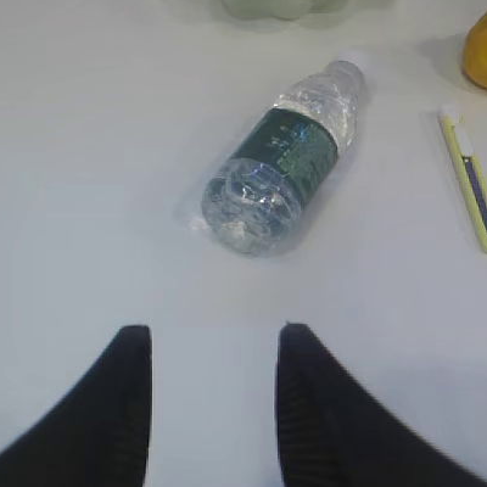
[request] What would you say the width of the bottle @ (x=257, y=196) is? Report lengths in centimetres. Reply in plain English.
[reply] The real-world width of the bottle @ (x=257, y=196) is close to 5.4 cm.
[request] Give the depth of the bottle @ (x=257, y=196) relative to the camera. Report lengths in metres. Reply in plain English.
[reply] Seen from the camera, the bottle @ (x=257, y=196) lies at a depth of 0.356 m.
